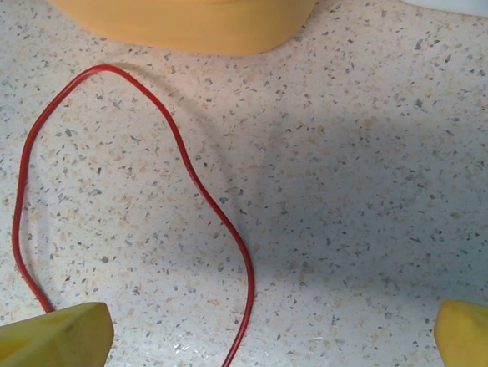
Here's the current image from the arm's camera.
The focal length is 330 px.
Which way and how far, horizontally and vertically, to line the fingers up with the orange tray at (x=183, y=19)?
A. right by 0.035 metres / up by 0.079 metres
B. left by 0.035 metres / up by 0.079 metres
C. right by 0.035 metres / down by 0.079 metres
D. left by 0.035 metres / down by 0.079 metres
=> B
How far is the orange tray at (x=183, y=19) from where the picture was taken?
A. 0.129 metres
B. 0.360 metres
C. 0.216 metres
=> A
